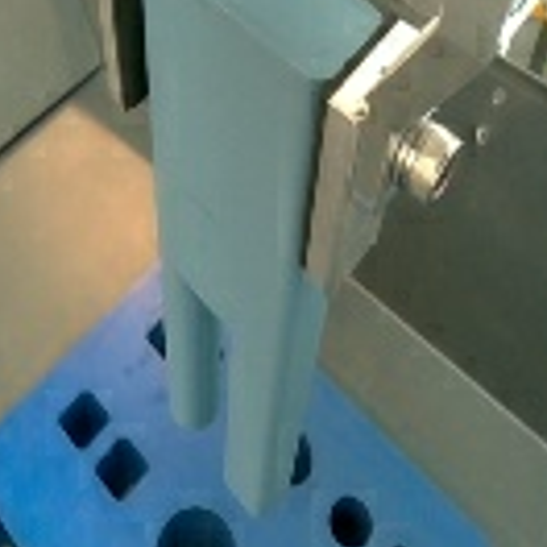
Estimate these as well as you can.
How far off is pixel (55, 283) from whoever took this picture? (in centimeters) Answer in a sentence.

The camera is separated from pixel (55, 283) by 46.3 cm.

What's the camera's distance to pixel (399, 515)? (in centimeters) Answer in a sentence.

The distance between the lens and pixel (399, 515) is 35.3 cm.

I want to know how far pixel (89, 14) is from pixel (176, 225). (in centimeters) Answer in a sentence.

The distance separating pixel (89, 14) and pixel (176, 225) is roughly 45.6 cm.

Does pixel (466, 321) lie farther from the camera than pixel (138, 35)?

Yes

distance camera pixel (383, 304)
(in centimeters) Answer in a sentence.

The z-distance from the camera to pixel (383, 304) is 48.0 cm.

